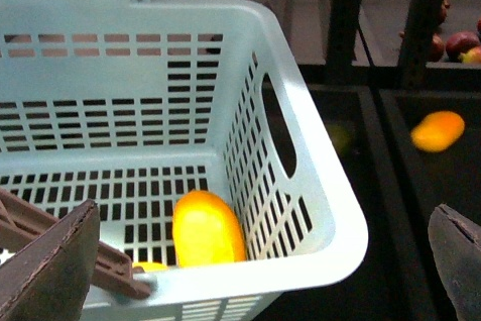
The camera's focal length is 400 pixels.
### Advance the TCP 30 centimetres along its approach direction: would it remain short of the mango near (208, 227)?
no

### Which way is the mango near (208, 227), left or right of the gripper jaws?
left

